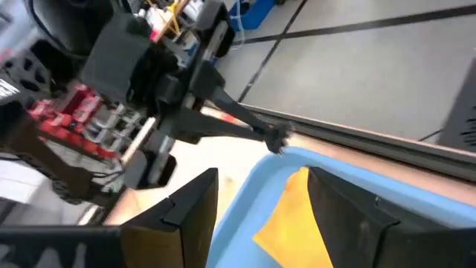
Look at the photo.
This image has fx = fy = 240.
[INFO] pre-approach TCP alignment for the yellow-orange napkin at (288, 237): 4.6cm right; 15.1cm down
[INFO] the yellow-orange napkin at (288, 237) along-axis distance ahead of gripper: 12.0cm
